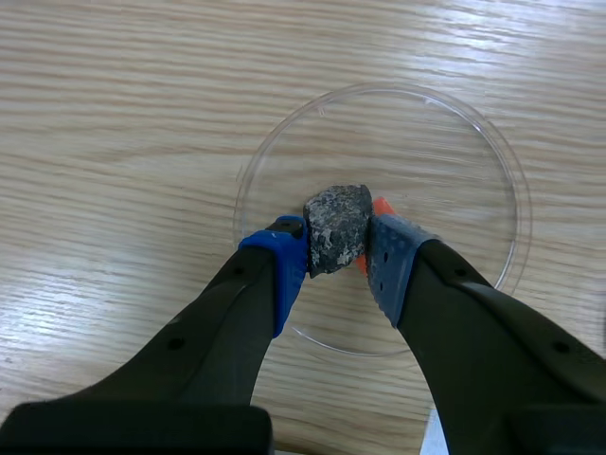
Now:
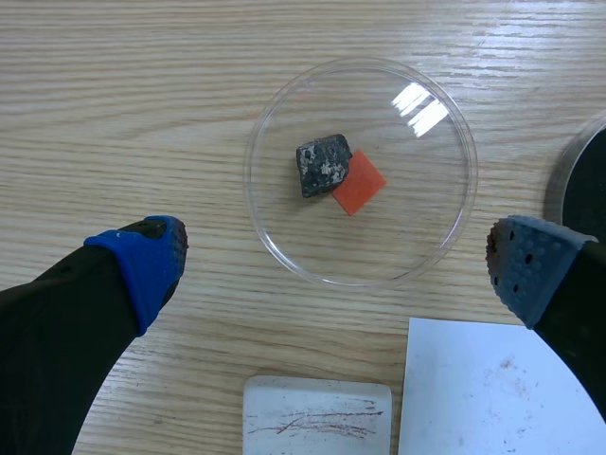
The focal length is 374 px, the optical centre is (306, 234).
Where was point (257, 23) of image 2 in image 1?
[288, 26]
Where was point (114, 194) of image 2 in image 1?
[87, 230]
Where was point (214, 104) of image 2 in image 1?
[222, 130]
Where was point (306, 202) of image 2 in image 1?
[329, 266]
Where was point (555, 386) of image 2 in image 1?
out of view
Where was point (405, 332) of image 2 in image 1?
[425, 418]
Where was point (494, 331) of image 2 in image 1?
hidden
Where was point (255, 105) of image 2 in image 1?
[276, 138]
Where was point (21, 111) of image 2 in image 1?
out of view
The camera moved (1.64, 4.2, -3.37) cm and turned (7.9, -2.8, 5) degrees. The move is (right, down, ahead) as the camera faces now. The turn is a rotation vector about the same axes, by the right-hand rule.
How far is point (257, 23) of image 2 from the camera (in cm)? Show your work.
Match in image 1: (288, 26)
Lens distortion: small
Without the rotation = (288, 26) rotated by (-7.9, 2.8, -5) degrees = (292, 91)
Disparity in y = 91 - 23 = 68 px
Pixels from centre = 91 - 234 = -143 px
Depth = (focal length * move down - pixels from centre * move ahead) / disparity = (374 * 4.2 - (-143) * (-3.37)) / 68 = (1570.8 - 481.91) / 68 = 1088.89 / 68 = 16.0 cm
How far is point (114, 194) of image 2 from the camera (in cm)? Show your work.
Match in image 1: (87, 230)
Lens distortion: small
Without the rotation = (87, 230) rotated by (-7.9, 2.8, -5) degrees = (111, 299)
Disparity in y = 299 - 194 = 105 px
Pixels from centre = 299 - 234 = 65 px
Depth = (focal length * move down - pixels from centre * move ahead) / disparity = (374 * 4.2 - 65 * (-3.37)) / 105 = (1570.8 - (-219.05)) / 105 = 1789.85 / 105 = 17.0 cm
